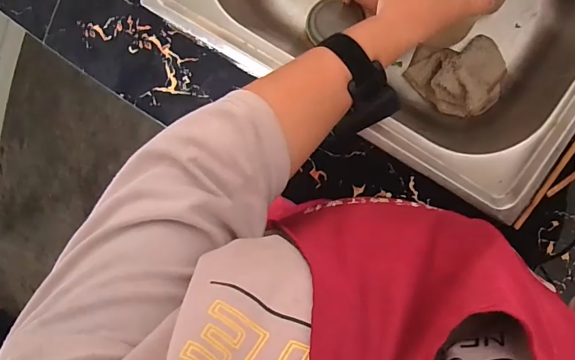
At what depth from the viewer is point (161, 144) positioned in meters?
0.267

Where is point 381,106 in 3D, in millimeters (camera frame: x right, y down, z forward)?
(84, -67, 373)

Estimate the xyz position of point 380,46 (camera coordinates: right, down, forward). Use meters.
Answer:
(0.070, -0.108, 0.322)

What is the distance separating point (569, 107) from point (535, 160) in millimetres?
72

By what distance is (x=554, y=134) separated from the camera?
0.383m

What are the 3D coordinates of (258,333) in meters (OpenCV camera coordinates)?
(-0.016, 0.067, 0.179)

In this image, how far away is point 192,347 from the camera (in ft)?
0.504

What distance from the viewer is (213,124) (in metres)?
0.273

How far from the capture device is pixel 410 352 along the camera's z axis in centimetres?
18.2

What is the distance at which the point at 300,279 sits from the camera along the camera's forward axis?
21.2 centimetres

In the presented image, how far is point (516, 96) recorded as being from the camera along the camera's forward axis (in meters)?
0.530

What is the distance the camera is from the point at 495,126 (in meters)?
0.553

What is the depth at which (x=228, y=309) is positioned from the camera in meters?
0.178
